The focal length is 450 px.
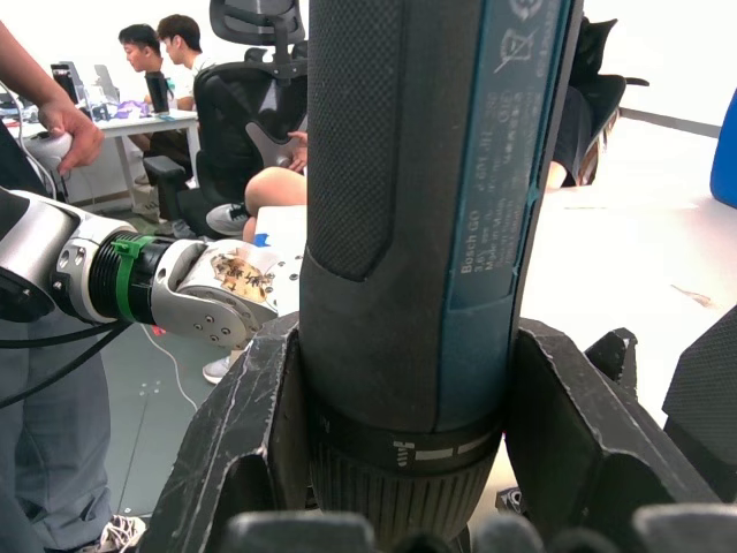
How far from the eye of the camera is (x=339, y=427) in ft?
0.242

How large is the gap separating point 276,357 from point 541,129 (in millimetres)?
50

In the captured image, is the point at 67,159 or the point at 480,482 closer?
the point at 480,482

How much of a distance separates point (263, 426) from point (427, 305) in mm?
27

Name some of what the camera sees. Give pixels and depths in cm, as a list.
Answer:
- screwdriver (439,207): 5.7 cm

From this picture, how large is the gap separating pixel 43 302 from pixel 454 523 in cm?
28.1

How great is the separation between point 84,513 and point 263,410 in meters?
1.023

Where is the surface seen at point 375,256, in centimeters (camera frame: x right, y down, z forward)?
(0.1, -0.2, 6.0)

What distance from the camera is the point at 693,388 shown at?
0.459 feet

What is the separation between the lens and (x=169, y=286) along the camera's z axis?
25.8cm

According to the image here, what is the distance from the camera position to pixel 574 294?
408 mm

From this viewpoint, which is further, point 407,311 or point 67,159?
point 67,159

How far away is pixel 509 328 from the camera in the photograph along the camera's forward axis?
6.9 centimetres

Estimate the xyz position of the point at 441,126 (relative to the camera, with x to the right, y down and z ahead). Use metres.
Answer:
(0.008, -0.018, 0.054)

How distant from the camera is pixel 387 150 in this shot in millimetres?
56

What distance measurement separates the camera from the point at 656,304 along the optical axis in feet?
1.276

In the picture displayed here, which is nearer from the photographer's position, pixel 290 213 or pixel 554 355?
pixel 554 355

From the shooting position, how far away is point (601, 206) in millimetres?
642
